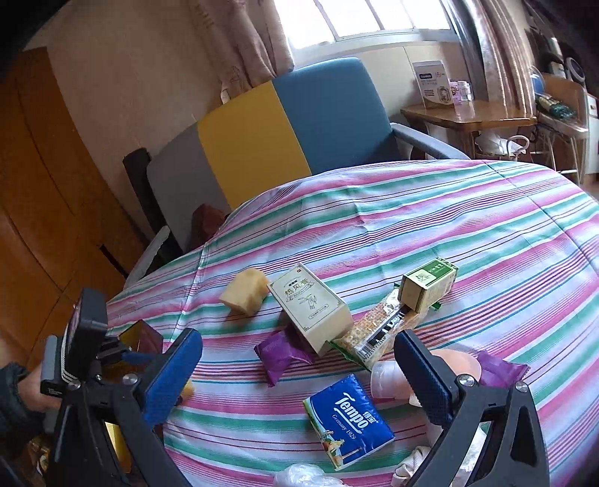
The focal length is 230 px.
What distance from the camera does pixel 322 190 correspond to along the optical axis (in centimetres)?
40.9

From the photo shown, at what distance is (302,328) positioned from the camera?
0.212 m

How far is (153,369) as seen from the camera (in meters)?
0.072

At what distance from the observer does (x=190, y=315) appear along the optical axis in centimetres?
37.4

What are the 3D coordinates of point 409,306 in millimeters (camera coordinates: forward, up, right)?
(204, -44, 110)

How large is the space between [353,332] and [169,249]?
114.7cm

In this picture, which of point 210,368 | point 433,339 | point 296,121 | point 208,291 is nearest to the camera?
point 433,339

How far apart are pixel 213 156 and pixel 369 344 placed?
942 mm

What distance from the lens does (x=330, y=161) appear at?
828 mm

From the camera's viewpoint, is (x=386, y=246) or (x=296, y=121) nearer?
(x=386, y=246)

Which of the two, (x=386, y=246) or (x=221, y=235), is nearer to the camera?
(x=386, y=246)

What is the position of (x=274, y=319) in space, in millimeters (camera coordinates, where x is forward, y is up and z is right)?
(299, -76, -31)

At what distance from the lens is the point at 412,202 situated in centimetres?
35.9

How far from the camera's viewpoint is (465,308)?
19.7 cm

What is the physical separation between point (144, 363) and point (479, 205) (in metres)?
0.559

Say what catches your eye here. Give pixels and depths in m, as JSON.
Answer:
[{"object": "blue Tempo tissue pack", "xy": [348, 420], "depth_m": 0.149}, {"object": "small green box", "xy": [429, 287], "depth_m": 0.183}, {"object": "purple packet", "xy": [279, 354], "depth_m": 0.218}, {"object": "beige box", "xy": [313, 313], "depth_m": 0.221}, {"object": "cracker packet", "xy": [378, 335], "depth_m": 0.199}]

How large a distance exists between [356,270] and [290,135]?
0.707m

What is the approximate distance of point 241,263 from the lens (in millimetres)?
421
